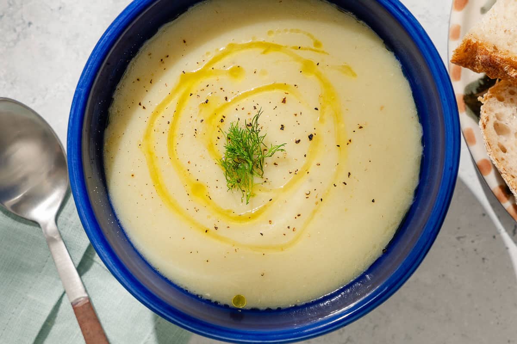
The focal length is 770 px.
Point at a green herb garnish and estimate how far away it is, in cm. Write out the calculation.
Pixel: (245, 155)
Opposite edges: (241, 201), (259, 109)
Span in the image = √((259 - 241)² + (201 - 109)²) = 94 px
True span ≈ 3.7 cm
Depth = focal length · true span / span in the image = 770 · 3.7 / 94 = 30.3 cm
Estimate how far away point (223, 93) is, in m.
0.308
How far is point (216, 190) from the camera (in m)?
0.309
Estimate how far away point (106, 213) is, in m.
0.310
